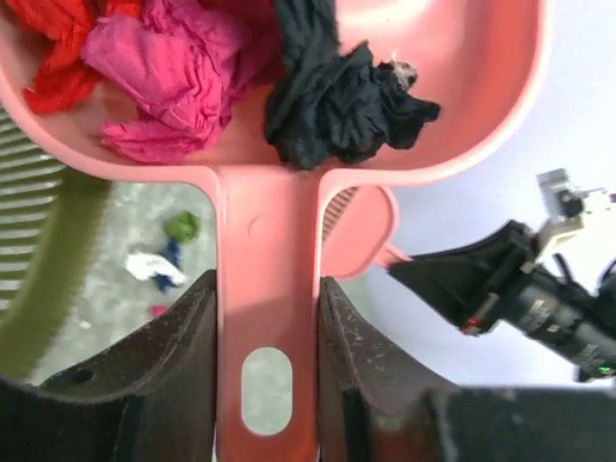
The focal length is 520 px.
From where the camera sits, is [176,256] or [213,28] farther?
[176,256]

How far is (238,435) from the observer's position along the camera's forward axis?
128 millimetres

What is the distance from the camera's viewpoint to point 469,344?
927 mm

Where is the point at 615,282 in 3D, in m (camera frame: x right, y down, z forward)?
(0.249, 0.041, 0.422)

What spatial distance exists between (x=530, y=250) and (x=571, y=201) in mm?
52

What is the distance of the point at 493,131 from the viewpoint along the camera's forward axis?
0.409 feet

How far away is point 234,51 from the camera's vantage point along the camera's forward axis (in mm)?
130

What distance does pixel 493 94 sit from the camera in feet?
0.445

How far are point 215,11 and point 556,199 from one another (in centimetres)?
38.0

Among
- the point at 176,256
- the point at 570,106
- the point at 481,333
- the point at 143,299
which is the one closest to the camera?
the point at 481,333

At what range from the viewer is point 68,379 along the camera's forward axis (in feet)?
0.240

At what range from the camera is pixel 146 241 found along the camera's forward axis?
1.760 ft

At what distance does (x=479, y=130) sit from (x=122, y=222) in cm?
44.7

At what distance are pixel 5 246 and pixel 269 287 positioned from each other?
0.093 metres

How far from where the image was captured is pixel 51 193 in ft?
0.525

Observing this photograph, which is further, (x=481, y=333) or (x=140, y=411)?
(x=481, y=333)

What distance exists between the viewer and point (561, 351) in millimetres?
457

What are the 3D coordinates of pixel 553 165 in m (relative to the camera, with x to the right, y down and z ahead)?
(0.384, -0.103, 0.814)

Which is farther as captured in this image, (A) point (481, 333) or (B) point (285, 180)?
(A) point (481, 333)

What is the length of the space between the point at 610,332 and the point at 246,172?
424 mm

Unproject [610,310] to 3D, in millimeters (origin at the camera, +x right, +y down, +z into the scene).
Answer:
(248, 65, 426)

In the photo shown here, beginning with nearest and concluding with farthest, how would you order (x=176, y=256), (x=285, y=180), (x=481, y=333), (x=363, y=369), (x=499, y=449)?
(x=499, y=449) → (x=363, y=369) → (x=285, y=180) → (x=481, y=333) → (x=176, y=256)

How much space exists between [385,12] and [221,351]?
10.3 centimetres
